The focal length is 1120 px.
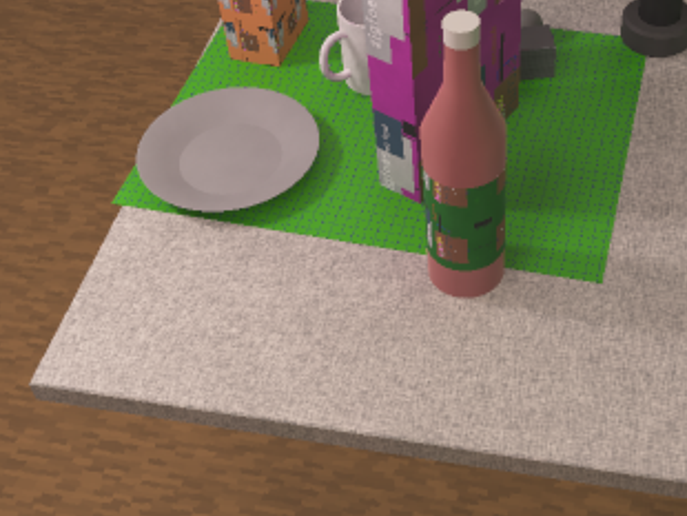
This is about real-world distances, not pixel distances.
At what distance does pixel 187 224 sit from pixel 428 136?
0.34 meters

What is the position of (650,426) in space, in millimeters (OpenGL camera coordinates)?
(269, -148, -970)

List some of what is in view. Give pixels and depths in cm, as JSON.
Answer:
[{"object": "bottle", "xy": [464, 169], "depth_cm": 95.7}, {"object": "cube", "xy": [537, 52], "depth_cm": 126.6}]

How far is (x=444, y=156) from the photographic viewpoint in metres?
0.95

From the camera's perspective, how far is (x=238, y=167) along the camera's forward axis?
4.054 ft

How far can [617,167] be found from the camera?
1.19 meters

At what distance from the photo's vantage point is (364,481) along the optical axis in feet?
6.53

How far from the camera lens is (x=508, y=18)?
1.15m

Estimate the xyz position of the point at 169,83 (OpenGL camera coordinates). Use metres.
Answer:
(-0.432, 0.437, -2.800)

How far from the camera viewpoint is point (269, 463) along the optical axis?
2033mm

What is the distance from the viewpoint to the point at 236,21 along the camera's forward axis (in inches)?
52.07

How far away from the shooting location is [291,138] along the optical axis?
1252 mm
